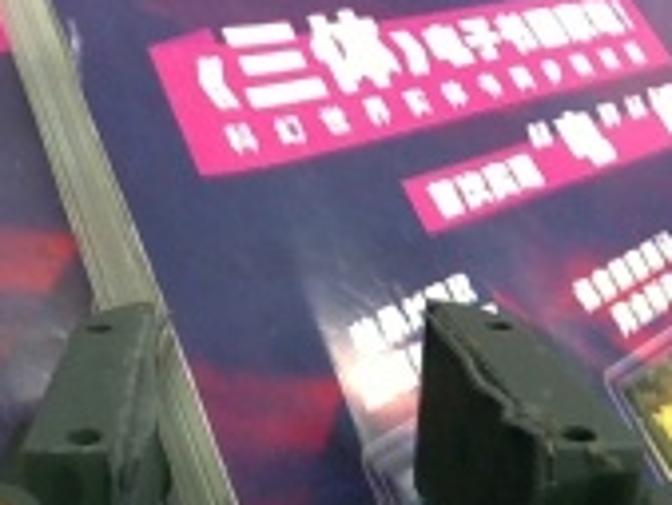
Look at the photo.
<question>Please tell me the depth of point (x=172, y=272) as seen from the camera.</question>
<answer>About 11.2 cm</answer>
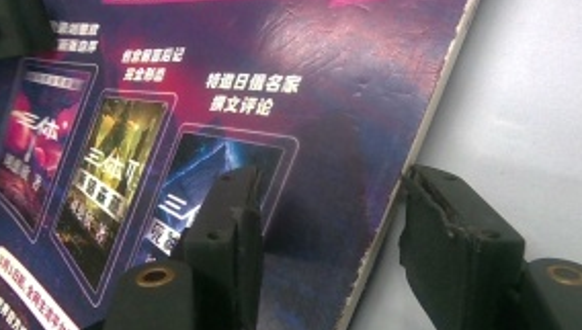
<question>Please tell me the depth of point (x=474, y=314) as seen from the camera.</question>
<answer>About 6.6 cm</answer>
